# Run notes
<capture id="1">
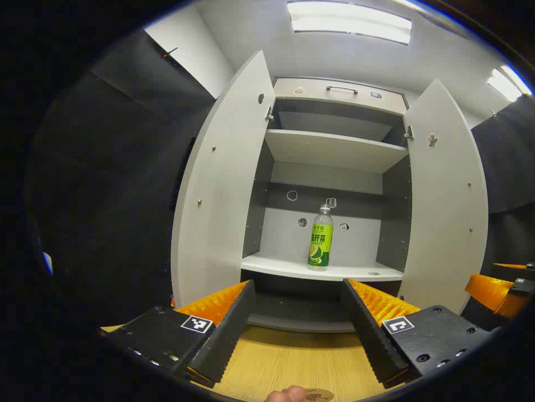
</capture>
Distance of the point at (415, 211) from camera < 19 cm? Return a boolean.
False
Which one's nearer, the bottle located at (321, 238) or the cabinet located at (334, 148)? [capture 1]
The bottle
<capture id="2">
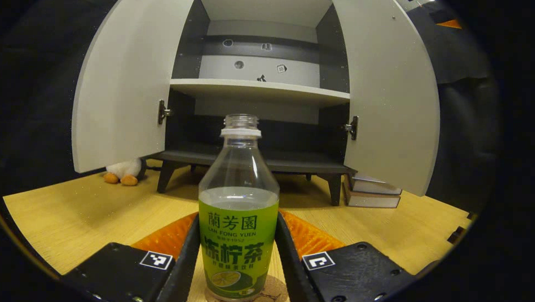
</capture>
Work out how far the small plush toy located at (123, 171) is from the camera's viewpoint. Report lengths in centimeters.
37.8 cm
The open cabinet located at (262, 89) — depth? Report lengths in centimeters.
39.8 cm
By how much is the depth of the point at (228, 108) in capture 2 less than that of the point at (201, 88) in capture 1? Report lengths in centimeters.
40.6 cm
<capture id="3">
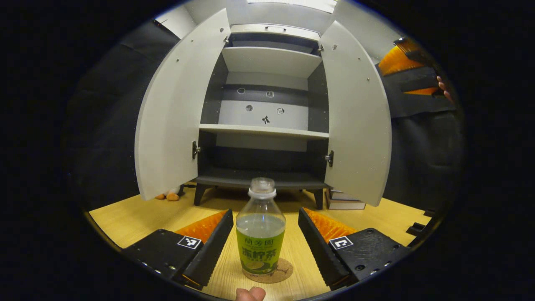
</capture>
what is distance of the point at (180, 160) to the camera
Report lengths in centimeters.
29.9 cm
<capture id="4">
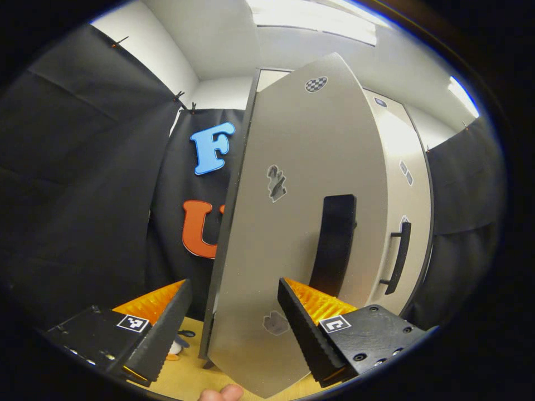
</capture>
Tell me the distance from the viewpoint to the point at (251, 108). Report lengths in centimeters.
38.9 cm
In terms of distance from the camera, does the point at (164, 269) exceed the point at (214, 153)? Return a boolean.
False
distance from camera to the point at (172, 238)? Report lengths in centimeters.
83.5 cm
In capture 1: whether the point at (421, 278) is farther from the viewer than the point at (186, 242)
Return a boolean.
True
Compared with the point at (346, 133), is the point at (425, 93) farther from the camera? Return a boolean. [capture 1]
False
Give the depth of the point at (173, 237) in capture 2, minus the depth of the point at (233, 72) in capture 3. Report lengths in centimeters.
-53.6 cm
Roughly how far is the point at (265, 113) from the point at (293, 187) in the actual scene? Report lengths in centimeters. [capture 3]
45.6 cm
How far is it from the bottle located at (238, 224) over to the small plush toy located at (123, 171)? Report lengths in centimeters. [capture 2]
48.2 cm
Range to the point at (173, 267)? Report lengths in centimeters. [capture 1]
19.8 cm
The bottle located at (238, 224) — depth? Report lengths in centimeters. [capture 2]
9.8 cm
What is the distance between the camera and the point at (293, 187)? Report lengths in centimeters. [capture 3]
41.9 cm
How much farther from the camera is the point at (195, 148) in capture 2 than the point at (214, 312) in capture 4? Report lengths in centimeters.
16.2 cm
